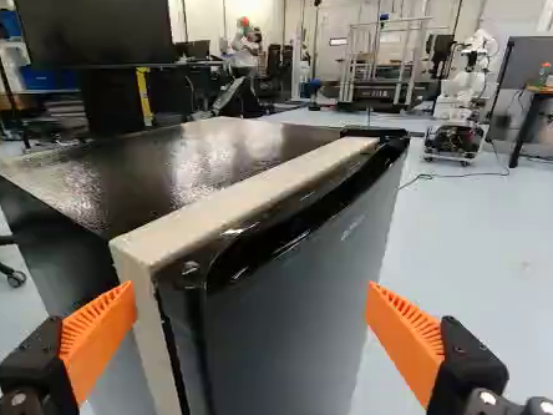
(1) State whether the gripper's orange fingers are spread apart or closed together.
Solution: The orange fingers are spread wide apart.
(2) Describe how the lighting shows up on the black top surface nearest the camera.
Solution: Bright, pale reflections of the light shine off the glossy black top.
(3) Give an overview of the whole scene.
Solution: A dark, boxy appliance that looks like a mini fridge stands in the foreground between two orange gripper fingers. Behind it is a workshop or lab with a pale floor, a large dark screen, a metal frame and various equipment. A white robot arm on a wheeled base stands towards the right.
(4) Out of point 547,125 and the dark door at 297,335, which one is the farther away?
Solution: When point 547,125 and the dark door at 297,335 are compared by camera distance, the farther is point 547,125.
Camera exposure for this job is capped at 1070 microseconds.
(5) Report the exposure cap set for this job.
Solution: The exposure cap is 1070 microseconds.
